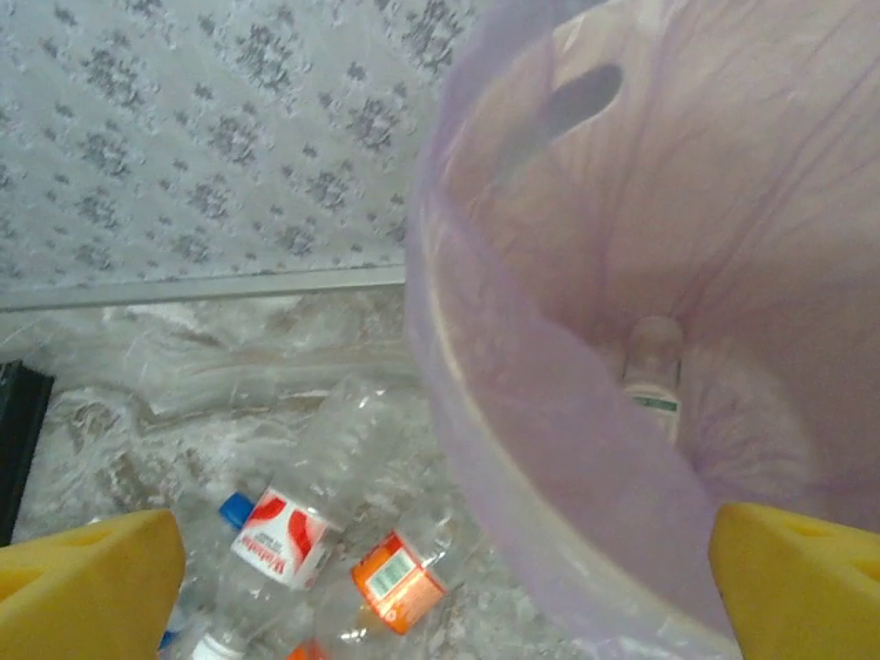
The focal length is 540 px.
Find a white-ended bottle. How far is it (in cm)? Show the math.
Position in the image: (652, 370)
Edges: (623, 379), (678, 381)
Apparent span = sqrt((678 - 623)^2 + (381 - 379)^2) = 55 px
Actual span: about 4.3 cm
Depth = focal length * actual span / apparent span = 540 * 4.3 / 55 = 42.2 cm
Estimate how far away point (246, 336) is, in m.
0.54
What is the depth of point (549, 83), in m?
0.23
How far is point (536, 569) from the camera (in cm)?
13.8
